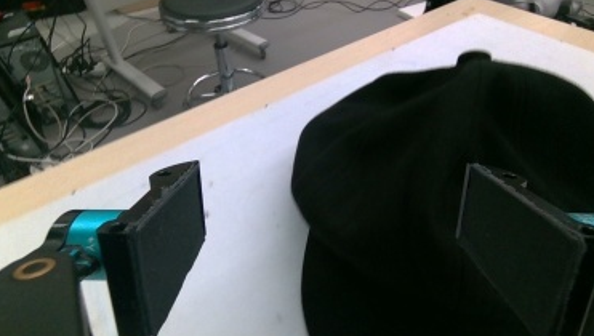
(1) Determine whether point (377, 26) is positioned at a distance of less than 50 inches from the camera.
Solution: No.
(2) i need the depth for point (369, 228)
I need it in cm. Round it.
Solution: 17 centimeters, roughly.
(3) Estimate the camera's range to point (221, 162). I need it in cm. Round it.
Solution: I'd say 32 centimeters.
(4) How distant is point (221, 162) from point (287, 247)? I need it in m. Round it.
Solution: Somewhere around 0.11 meters.
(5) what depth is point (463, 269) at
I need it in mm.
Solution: It's about 145 millimeters away.
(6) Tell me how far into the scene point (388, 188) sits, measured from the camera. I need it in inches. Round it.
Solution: 7 inches.
